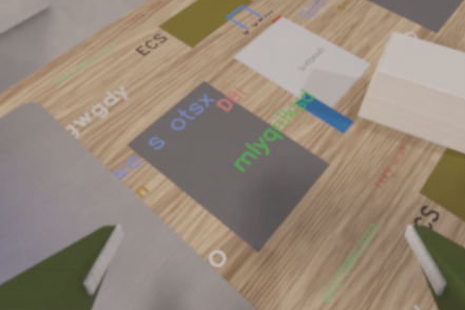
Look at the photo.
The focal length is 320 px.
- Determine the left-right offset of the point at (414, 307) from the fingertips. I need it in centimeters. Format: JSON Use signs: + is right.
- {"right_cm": 7.0}
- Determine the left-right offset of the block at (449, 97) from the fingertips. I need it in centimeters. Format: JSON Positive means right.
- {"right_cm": 9.3}
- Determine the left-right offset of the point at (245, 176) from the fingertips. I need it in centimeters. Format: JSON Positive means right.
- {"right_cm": -1.0}
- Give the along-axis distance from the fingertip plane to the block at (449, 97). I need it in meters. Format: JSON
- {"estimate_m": 0.071}
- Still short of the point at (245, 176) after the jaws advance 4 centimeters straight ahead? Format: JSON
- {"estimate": true}
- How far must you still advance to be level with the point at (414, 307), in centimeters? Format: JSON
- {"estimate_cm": 0.7}
